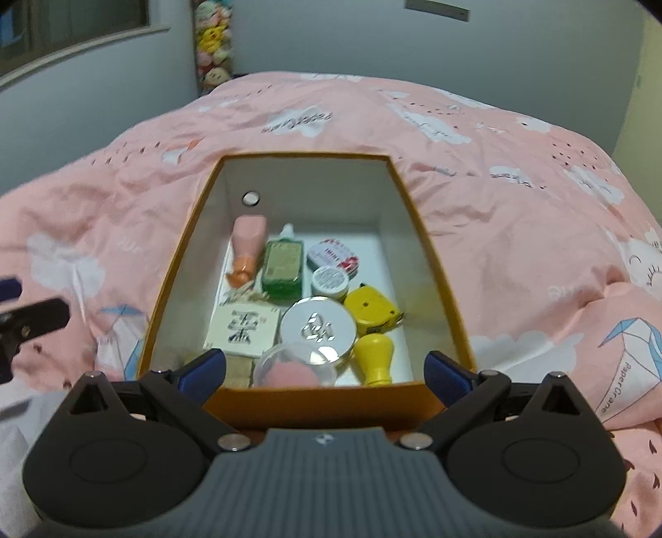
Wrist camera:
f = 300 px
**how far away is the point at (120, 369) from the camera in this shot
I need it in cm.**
It's about 26.9 cm away.

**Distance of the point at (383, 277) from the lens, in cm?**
Roughly 37.8 cm from the viewpoint.

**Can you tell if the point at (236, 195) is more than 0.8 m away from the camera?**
no

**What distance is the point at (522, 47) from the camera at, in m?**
Roughly 1.281 m from the viewpoint.

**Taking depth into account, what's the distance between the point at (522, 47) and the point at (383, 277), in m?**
Roughly 2.111 m.

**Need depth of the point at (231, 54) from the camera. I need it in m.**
That's 1.702 m.

